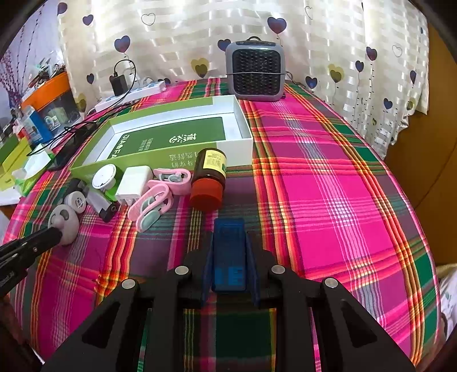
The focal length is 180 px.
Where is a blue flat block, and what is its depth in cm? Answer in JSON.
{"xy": [229, 252], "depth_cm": 10.9}
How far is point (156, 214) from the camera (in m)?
0.15
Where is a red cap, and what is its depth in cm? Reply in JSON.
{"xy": [206, 194], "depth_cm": 13.7}
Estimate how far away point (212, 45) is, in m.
0.41
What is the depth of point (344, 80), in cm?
44.6
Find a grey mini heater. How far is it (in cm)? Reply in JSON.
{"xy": [256, 71], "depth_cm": 27.6}
